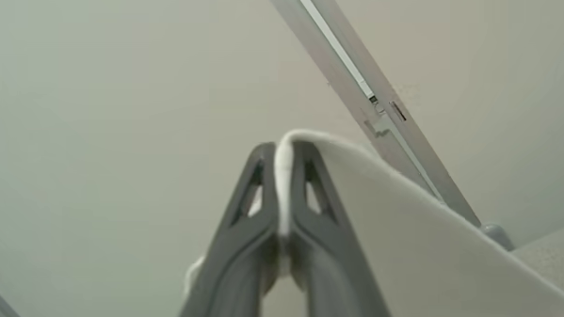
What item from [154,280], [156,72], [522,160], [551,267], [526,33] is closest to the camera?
[551,267]

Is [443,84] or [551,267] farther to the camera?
[443,84]

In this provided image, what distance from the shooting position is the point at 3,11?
0.832 metres

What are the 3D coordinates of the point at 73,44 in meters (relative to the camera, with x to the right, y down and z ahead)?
(-0.383, -0.208, 0.828)

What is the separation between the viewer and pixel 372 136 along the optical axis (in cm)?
77.0

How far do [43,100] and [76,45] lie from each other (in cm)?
14.2

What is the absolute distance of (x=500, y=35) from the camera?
2.187 ft

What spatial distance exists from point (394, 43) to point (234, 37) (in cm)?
25.6

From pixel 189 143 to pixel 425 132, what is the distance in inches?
16.17

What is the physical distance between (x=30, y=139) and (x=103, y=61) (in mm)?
252

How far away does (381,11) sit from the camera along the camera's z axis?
69.2cm

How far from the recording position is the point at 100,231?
0.974 metres

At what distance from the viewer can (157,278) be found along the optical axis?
38.87 inches

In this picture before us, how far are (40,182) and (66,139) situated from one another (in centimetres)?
13.1

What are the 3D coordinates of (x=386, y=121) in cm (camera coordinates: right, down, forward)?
(16.9, -5.9, 75.7)

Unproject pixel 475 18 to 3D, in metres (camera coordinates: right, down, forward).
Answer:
(0.281, -0.203, 0.665)

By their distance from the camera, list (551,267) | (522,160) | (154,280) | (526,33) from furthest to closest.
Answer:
(154,280)
(522,160)
(526,33)
(551,267)

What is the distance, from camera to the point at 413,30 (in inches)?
27.20

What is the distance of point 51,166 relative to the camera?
0.940 m

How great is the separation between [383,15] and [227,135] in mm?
335

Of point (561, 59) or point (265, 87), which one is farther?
point (265, 87)

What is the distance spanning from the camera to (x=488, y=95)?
703mm
